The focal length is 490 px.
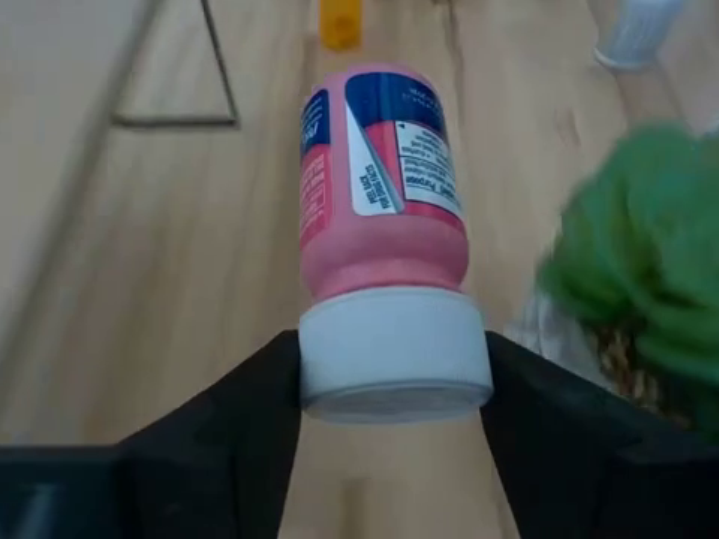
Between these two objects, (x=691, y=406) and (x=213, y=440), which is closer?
(x=213, y=440)

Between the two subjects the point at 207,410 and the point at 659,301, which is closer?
the point at 207,410

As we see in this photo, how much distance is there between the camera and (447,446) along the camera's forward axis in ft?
0.875

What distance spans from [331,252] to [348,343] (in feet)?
0.065

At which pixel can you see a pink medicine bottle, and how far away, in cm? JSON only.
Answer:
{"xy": [381, 186], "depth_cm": 10.0}

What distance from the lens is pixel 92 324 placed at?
1.013 feet

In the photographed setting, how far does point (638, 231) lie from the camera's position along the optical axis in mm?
159

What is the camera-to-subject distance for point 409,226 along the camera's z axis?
0.317 feet

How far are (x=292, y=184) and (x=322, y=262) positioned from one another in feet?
0.918

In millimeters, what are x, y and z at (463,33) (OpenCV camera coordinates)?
(100, -226, 467)

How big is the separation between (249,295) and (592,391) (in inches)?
10.47

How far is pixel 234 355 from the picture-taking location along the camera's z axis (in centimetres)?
29.7

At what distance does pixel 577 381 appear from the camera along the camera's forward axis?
80 millimetres

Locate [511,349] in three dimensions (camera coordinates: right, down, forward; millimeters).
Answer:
(30, 16, 95)

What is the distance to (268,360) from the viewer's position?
88 mm

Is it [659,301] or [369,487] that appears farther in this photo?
[369,487]

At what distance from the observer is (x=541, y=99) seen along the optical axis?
0.415m

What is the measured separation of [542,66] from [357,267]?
0.421 meters
